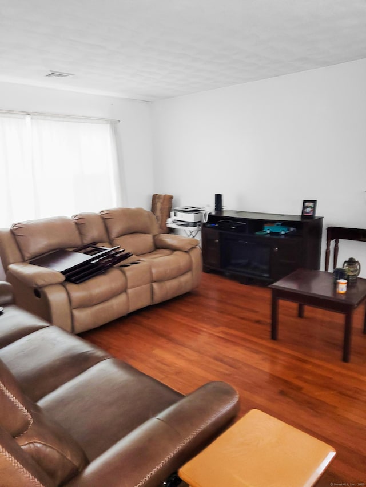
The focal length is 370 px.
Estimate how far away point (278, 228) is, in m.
4.039
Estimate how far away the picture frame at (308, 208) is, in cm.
393.9
